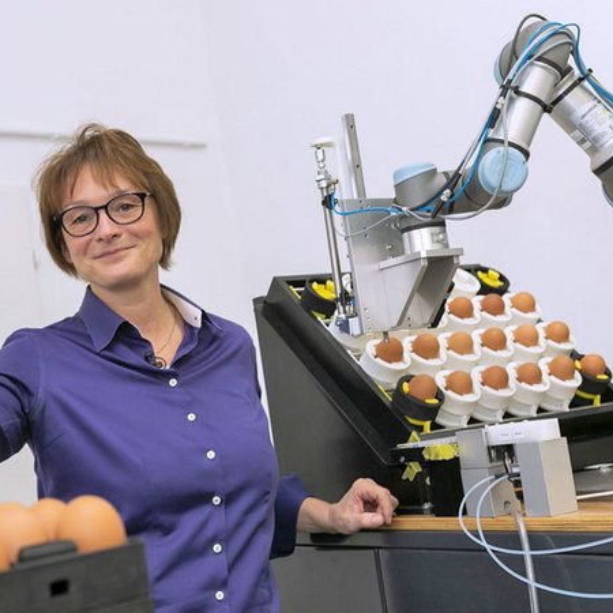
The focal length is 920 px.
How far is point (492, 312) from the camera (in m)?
1.759
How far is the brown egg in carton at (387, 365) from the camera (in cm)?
157.7
